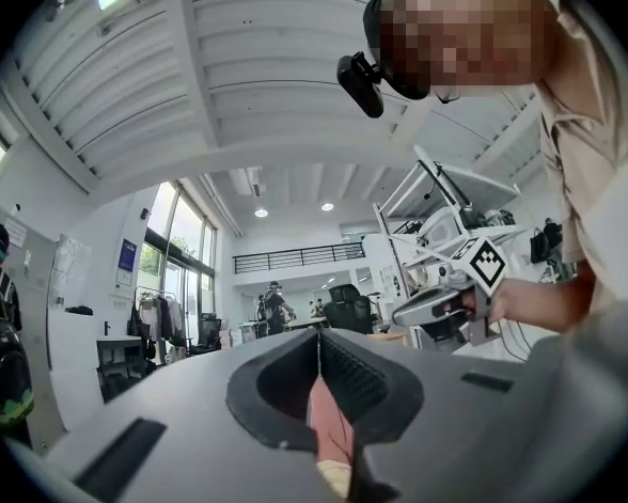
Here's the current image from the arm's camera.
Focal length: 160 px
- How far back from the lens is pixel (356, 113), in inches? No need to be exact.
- Approximately 52 in.
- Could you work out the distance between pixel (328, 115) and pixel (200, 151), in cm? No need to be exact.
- Best guess: 130 cm.
